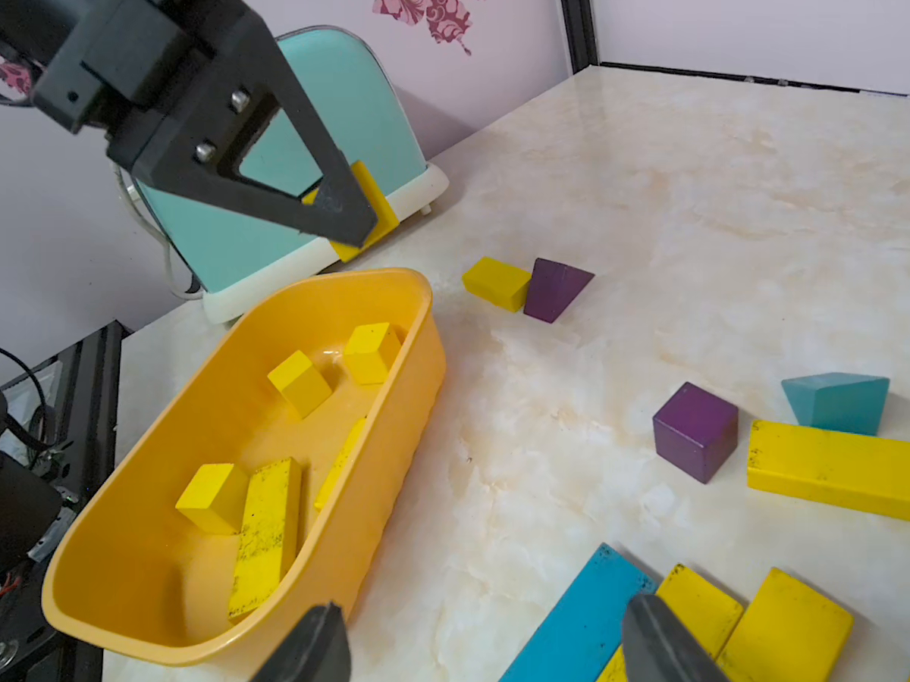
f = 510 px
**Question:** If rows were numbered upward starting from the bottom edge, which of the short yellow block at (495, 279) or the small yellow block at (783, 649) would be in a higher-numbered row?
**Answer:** The short yellow block.

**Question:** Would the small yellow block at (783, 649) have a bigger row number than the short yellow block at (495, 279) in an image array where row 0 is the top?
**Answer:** Yes.

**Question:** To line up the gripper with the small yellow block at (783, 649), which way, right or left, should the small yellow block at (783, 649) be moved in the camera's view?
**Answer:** Left.

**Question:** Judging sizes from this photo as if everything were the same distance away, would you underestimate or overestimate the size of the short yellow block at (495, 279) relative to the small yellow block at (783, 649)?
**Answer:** Underestimate.

